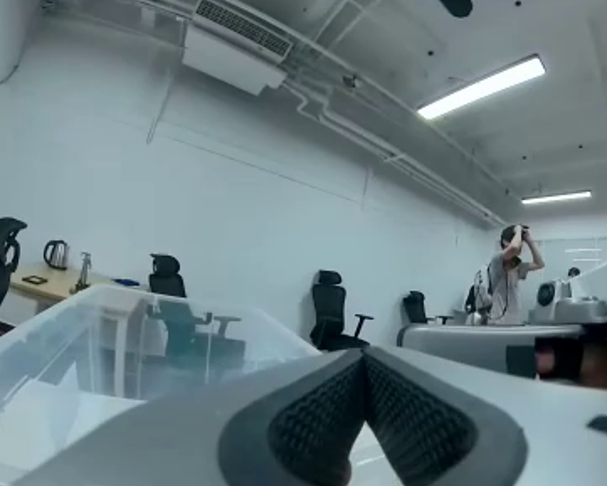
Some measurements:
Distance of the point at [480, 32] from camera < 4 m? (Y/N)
Y
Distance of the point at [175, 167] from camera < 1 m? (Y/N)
N
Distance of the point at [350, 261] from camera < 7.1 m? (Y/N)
Y
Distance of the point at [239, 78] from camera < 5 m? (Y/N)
Y
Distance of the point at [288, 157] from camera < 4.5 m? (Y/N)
Y
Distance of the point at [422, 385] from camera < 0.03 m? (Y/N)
N
